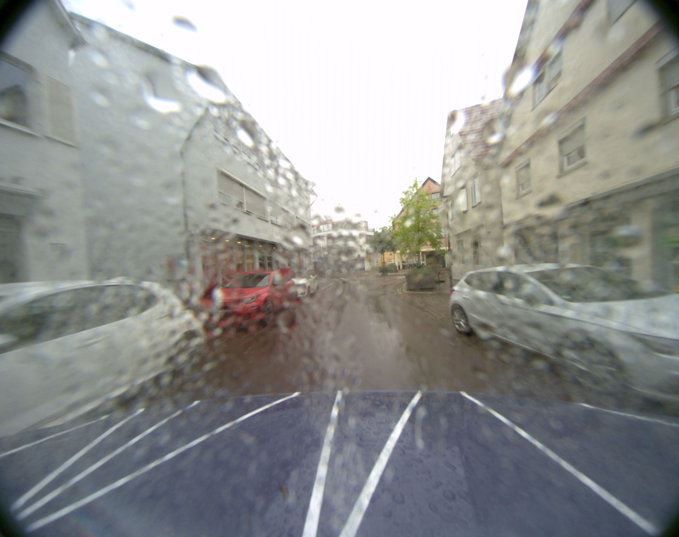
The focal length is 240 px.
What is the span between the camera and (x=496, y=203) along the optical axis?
12.3 metres

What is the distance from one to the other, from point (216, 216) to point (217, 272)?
2729 mm

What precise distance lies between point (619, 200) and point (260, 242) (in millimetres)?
13949

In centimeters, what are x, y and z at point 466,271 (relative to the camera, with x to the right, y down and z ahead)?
(853, 2, 1616)

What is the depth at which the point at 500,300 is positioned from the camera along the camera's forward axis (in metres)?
3.99

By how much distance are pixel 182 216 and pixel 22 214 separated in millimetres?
4821

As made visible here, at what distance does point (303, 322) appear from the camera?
7.57 metres

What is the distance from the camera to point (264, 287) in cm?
785

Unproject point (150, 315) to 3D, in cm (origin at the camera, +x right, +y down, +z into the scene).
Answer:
(-263, 61, 329)

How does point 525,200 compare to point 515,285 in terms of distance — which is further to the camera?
point 525,200

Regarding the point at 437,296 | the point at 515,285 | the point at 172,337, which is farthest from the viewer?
the point at 437,296

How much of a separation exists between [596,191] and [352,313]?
777 cm

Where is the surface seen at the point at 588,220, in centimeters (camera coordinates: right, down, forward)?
(746, -153, 718)

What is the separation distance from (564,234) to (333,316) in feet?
26.2

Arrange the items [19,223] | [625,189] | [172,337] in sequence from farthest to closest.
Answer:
1. [625,189]
2. [19,223]
3. [172,337]

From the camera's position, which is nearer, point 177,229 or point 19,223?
point 19,223

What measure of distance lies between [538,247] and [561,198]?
2461 millimetres

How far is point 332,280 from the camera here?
29363 millimetres

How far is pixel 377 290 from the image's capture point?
16.0m

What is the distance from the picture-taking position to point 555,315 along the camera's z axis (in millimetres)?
3057

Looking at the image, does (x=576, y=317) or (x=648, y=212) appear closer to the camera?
(x=576, y=317)

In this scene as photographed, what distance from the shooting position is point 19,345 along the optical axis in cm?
261

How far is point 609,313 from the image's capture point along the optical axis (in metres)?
2.89
